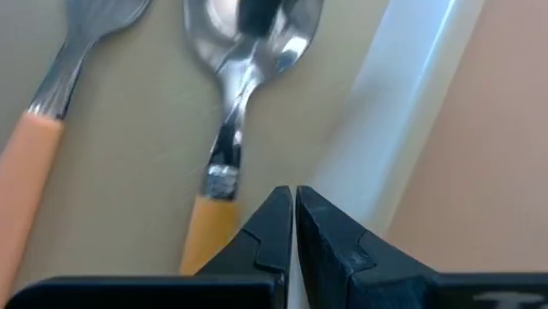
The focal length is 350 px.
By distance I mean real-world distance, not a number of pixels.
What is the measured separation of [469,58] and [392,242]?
80mm

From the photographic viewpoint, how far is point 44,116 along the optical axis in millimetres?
105

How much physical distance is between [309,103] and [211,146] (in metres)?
0.037

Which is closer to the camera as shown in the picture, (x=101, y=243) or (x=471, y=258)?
(x=101, y=243)

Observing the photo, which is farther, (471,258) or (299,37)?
(471,258)

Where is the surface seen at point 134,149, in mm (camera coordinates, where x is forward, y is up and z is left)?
(114, 2, 46)

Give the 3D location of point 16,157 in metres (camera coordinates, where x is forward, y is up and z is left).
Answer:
(0.101, -0.001, 0.077)

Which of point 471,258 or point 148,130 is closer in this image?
point 148,130

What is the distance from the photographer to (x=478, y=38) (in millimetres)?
140

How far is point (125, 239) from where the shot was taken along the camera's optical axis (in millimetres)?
115

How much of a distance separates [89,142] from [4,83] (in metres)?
0.033

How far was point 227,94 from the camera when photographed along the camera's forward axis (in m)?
0.113

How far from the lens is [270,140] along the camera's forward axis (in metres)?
0.119

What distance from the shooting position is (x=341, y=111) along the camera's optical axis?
12.3 cm

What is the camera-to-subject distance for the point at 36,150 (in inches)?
4.02

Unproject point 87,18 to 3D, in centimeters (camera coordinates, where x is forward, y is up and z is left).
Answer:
(10.8, 4.3, 5.9)

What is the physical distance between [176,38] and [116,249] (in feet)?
0.238

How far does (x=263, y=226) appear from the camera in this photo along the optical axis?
0.077m

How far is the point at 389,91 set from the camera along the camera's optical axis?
0.126 m

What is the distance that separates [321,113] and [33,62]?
0.096 metres

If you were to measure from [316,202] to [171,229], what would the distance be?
56 millimetres
